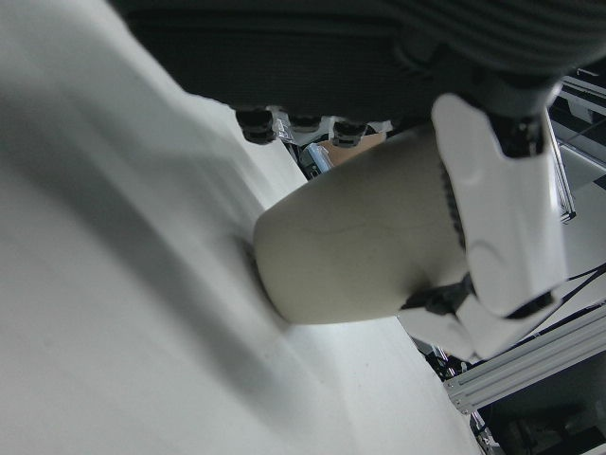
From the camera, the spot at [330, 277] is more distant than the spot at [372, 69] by 7.2 cm.
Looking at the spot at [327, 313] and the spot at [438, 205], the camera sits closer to the spot at [438, 205].
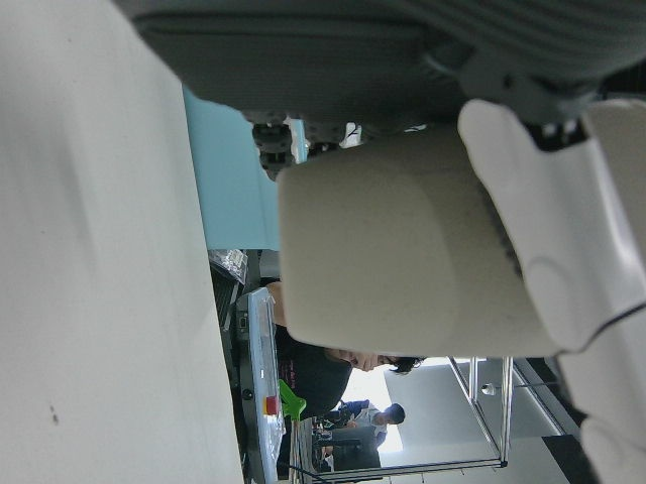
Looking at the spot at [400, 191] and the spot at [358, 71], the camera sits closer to the spot at [358, 71].
